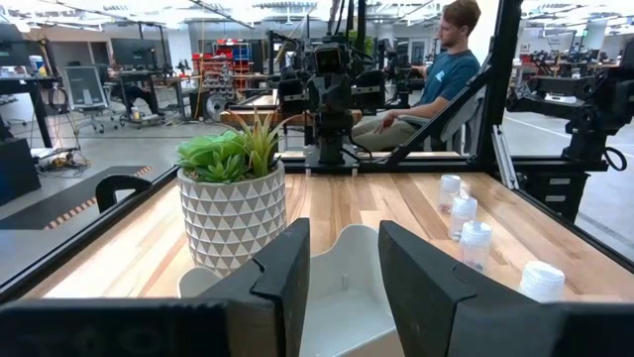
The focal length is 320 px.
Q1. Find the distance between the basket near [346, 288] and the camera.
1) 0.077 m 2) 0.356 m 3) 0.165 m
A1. 2

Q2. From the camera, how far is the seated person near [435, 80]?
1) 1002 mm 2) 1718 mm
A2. 2

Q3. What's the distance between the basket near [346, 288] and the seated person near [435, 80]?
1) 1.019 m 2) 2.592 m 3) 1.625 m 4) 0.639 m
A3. 3

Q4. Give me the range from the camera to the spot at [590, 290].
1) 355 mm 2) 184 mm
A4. 1

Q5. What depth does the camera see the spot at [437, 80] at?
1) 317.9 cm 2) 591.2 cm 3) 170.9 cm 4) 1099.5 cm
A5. 3

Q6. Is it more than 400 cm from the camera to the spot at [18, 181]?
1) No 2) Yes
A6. 1

